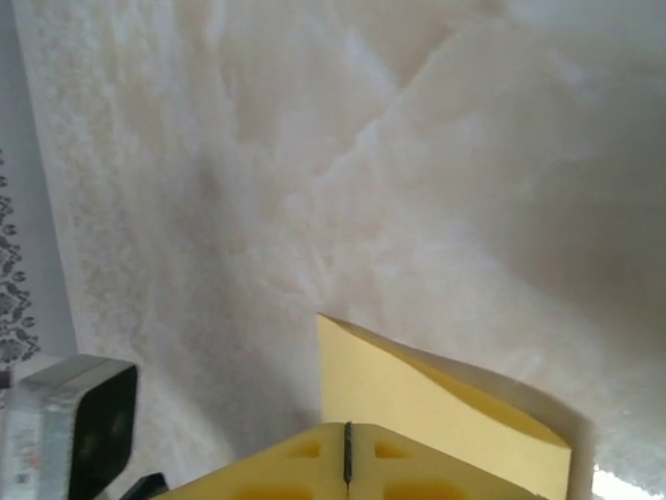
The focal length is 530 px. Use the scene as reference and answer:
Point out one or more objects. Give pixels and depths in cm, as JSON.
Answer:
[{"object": "folded paper", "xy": [433, 394], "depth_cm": 13.6}]

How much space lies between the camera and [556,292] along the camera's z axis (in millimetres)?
103

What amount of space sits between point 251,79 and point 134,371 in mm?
116

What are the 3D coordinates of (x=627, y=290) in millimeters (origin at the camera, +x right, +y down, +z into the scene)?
(52, 7, 91)

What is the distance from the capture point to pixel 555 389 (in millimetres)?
107

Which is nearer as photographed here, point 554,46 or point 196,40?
point 554,46

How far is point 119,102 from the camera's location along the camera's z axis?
31.9 centimetres

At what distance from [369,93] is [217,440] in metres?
0.219

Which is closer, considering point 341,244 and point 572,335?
point 572,335

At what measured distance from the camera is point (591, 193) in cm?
9.3

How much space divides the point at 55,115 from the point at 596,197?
523 mm

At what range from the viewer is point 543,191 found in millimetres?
101

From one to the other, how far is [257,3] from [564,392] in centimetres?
14.8

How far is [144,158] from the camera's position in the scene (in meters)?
0.301

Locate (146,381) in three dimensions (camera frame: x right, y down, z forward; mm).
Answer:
(-138, 97, 392)

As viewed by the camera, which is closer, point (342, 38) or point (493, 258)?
point (493, 258)

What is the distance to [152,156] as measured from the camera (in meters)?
0.289

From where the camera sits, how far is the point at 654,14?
8.0 centimetres
